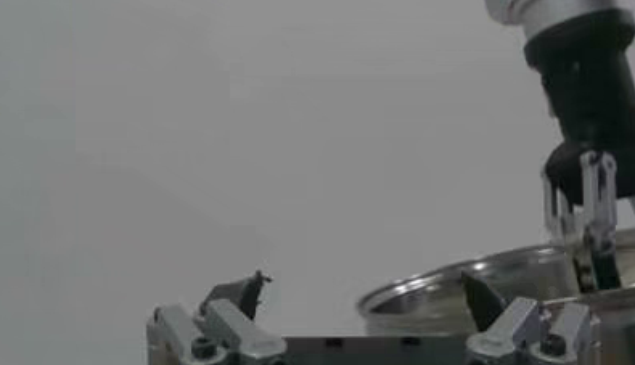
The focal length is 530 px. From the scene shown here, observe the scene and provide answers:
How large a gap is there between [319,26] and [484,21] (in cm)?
25.5

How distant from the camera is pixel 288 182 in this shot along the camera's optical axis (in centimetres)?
71.9

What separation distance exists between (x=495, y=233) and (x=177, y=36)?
20.64 inches

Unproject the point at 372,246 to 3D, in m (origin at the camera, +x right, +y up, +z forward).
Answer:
(0.076, -0.088, 0.733)

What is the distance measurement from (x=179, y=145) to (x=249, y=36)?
6.98 inches

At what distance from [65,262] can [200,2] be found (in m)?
0.38

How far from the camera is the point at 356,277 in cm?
72.7

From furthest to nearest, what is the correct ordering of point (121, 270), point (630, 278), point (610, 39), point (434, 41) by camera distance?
1. point (434, 41)
2. point (121, 270)
3. point (630, 278)
4. point (610, 39)

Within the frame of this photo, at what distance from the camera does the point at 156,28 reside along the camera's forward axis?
702 mm

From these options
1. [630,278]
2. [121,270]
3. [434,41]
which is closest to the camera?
[630,278]

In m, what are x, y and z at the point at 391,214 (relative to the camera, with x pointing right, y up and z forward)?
(0.104, -0.044, 0.740)

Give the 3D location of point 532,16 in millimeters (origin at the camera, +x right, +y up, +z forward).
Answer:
(124, 95, 296)

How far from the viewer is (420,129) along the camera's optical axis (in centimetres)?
75.4

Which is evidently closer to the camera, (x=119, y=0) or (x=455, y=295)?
(x=455, y=295)

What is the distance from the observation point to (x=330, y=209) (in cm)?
72.7

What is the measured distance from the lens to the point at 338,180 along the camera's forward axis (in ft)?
2.40

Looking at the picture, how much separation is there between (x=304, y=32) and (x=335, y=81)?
0.08 meters

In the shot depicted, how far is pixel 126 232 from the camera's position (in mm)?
682

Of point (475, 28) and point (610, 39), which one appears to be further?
point (475, 28)

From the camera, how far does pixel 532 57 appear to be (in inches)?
11.85

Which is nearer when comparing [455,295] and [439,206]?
[455,295]

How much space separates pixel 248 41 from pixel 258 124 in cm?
11.6

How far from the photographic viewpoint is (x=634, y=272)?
1.493 ft
